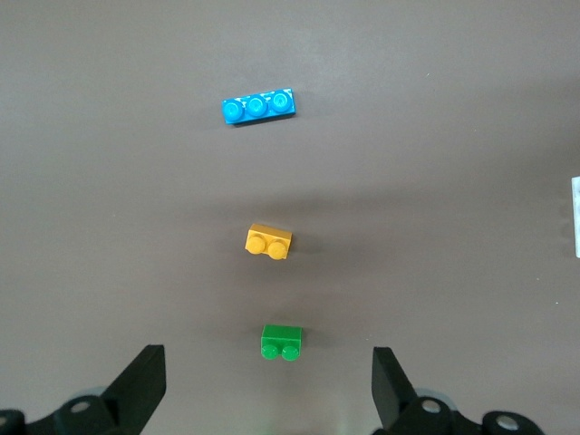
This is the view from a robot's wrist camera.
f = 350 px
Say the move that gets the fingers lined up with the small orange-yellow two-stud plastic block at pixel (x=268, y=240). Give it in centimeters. Left: 2.5 cm and up: 0.5 cm.
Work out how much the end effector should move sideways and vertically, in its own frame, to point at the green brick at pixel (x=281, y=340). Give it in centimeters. Left: 0.8 cm and down: 15.9 cm.
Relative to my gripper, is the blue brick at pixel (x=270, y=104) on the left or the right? Left.
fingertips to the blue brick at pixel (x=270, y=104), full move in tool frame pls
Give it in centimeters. Left: 1.9 cm, up: 18.7 cm and forward: 30.7 cm.
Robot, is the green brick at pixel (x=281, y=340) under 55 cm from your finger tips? Yep.
